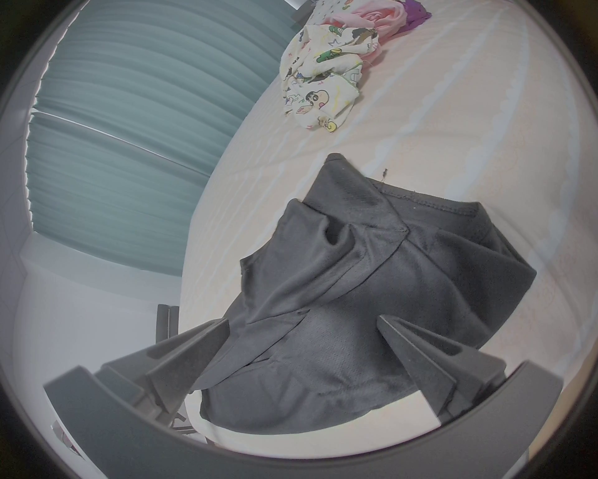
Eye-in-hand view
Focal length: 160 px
Is it the spot at <332, 182> or the spot at <280, 197> that's farther from the camera? -> the spot at <280, 197>
depth from camera for the spot at <171, 159>
Give it in cm. -> 114.8 cm
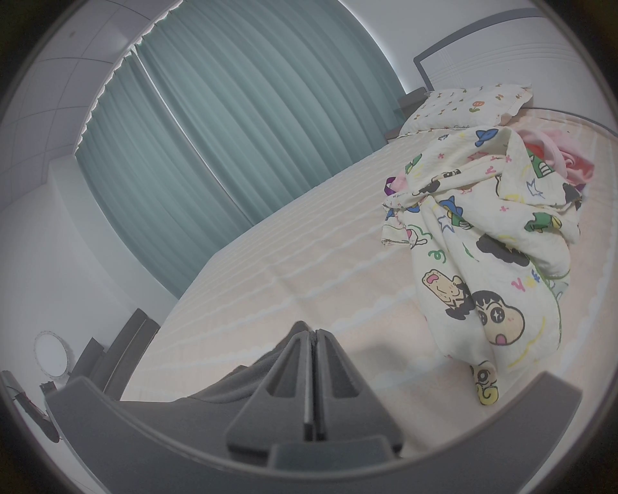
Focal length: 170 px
Is it the spot at <268, 140> or the spot at <344, 198> that's farther from the camera? -> the spot at <268, 140>
depth from camera for the spot at <369, 160>
Give it in cm. -> 77.5 cm
